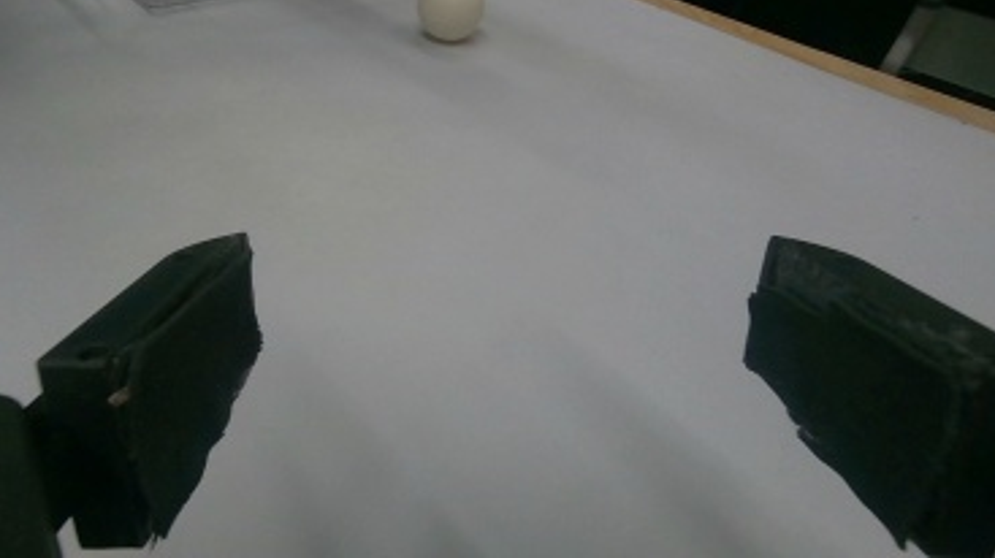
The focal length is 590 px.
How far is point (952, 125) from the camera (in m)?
0.322
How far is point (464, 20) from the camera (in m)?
0.341
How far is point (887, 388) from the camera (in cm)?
6.7
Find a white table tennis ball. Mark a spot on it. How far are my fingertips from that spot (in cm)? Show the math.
Where the fingertips would meet: at (487, 266), depth: about 11.2 cm
White table tennis ball: at (451, 4), depth: about 33.4 cm
Ahead = object depth - fingertip depth = 33.4 - 11.2 = 22.2 cm
Right of the fingertips: about -0.3 cm
Down from the fingertips: about -13.6 cm
Total distance = sqrt(ahead^2 + right^2 + down^2) = sqrt(22.2^2 + (-0.3)^2 + (-13.6)^2) = 26.0 cm
